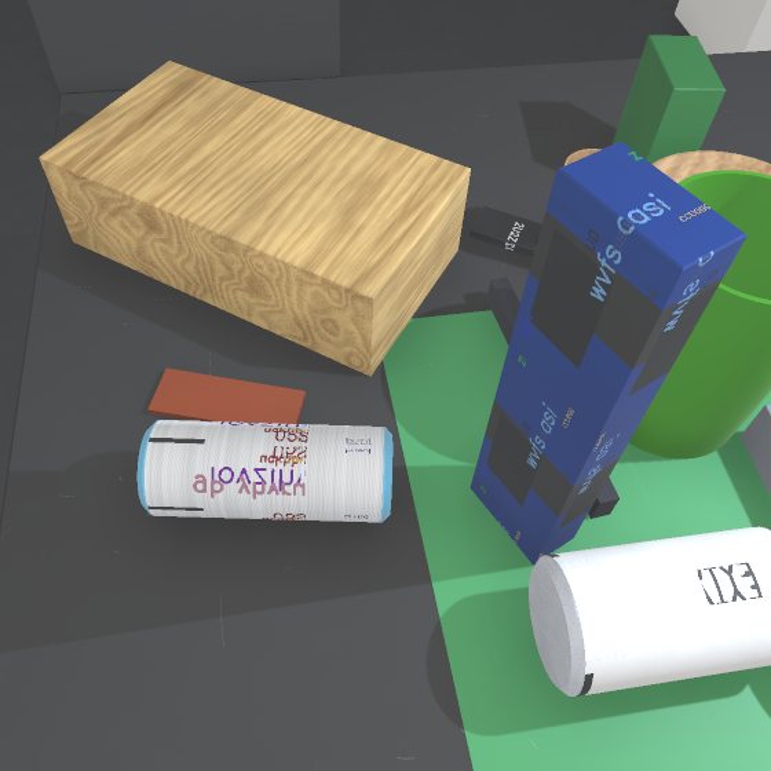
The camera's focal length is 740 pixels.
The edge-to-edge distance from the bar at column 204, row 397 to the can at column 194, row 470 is 1.8 cm.
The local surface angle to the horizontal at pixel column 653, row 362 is 90 deg.
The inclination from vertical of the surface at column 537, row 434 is 0 deg.
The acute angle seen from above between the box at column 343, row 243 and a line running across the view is 28 deg.
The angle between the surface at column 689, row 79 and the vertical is 90 deg.
